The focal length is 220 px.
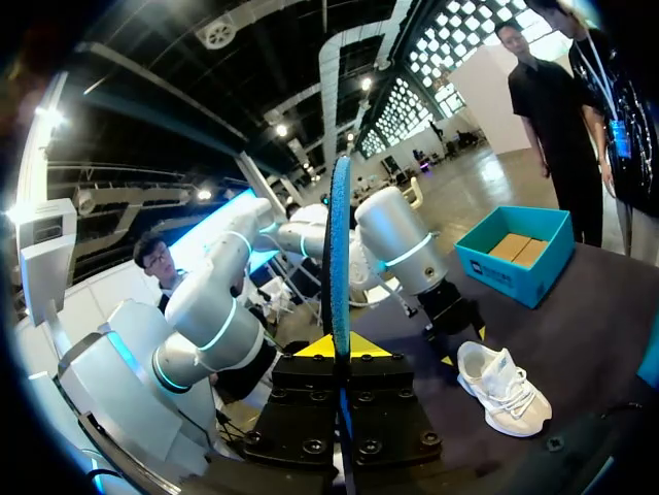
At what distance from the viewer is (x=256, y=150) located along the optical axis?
618.2 centimetres

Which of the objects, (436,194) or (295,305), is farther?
(436,194)

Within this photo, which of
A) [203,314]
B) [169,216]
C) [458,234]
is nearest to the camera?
[203,314]

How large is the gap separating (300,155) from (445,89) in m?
5.572

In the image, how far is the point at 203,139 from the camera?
3.981 m

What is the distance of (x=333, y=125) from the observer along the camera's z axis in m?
6.646

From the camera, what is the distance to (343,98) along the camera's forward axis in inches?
234.50

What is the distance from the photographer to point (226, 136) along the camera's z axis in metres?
4.797

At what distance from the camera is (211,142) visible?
14.075 feet

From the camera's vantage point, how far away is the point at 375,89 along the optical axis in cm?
604.3

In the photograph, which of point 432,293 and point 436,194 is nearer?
point 432,293

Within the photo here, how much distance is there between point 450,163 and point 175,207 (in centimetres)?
888.0

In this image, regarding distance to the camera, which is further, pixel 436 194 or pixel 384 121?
pixel 384 121

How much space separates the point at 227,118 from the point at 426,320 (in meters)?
6.165

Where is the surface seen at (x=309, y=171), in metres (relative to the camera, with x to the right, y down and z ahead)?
(-1.239, -2.913, 7.285)

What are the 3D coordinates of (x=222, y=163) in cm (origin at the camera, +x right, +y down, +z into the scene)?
(-390.5, -289.8, 576.8)

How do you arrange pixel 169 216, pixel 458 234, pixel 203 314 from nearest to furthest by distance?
pixel 203 314
pixel 458 234
pixel 169 216

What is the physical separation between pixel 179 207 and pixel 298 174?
425.3cm

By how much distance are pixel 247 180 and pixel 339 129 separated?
12.415 ft

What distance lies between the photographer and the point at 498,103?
3.187 metres

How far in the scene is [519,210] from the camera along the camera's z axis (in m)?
0.611

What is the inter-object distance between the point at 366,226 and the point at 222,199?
7173mm

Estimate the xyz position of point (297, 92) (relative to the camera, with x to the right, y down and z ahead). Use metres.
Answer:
(-1.330, -4.547, 4.786)
